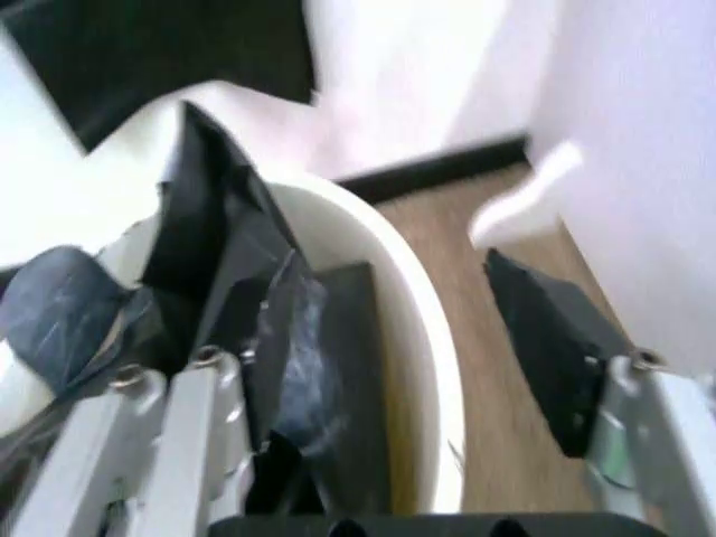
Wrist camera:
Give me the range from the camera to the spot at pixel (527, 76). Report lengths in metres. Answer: 0.546 metres
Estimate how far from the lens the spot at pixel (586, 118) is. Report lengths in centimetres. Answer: 49.6 centimetres
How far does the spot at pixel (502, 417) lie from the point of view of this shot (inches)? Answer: 17.9 inches
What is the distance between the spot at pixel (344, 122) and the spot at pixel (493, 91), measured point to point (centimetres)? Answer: 23.3 centimetres
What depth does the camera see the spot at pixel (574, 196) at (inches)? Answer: 21.3 inches
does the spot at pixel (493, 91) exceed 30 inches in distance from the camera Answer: No
